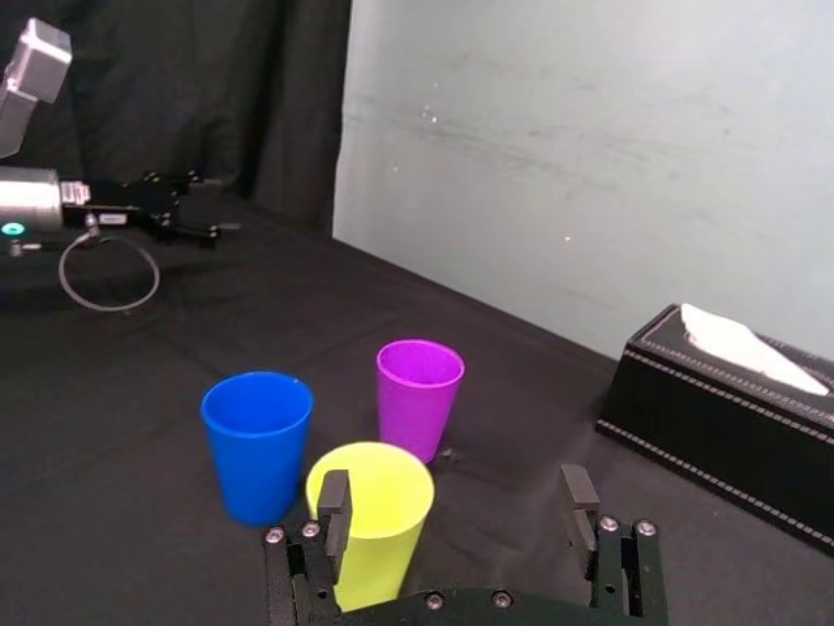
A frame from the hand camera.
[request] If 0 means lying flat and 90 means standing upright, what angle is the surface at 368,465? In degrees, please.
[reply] 76
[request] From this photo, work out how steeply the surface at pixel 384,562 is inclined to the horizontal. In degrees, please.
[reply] 82
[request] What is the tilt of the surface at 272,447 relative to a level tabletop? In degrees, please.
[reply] 82
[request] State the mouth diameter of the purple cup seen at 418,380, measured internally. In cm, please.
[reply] 6.2
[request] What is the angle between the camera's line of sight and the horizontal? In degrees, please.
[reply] 26
